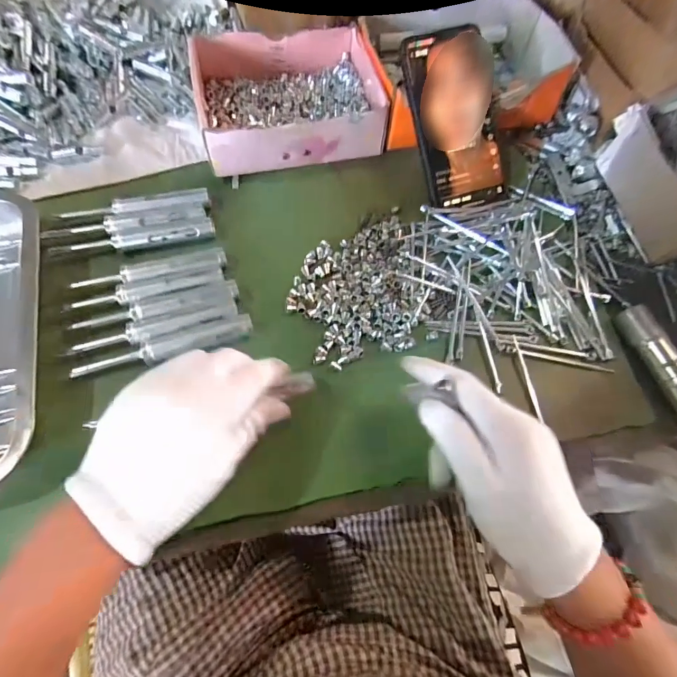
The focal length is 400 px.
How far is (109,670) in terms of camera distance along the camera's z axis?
14.40 inches

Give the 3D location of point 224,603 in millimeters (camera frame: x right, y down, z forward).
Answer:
(-110, 257, 387)

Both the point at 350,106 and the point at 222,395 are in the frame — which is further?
the point at 350,106

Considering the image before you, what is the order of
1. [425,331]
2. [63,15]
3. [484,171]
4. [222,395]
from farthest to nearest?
[63,15] > [484,171] > [425,331] > [222,395]

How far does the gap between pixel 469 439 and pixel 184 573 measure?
32.5cm

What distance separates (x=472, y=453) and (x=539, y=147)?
1.189 ft

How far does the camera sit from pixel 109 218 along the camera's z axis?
0.365 m

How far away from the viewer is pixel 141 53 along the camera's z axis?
443 mm

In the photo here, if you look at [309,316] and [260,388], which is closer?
[260,388]

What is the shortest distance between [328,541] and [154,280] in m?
0.316

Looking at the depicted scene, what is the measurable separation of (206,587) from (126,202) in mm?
377

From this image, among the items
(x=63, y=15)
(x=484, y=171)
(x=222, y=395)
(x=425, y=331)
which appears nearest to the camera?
(x=222, y=395)

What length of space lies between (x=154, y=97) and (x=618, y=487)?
0.742 meters

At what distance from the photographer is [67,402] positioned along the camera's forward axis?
33.6cm

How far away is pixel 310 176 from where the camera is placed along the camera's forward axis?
422mm

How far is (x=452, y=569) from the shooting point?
367mm

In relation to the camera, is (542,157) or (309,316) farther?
(542,157)

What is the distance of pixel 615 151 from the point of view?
1.225 feet

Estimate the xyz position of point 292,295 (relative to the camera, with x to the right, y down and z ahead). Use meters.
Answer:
(-0.041, -0.037, 0.352)

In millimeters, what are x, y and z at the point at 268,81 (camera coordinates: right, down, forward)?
(-77, -279, 435)

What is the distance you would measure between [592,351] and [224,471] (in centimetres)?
30.0

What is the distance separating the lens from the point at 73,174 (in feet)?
1.323

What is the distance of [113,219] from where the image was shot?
0.366 meters
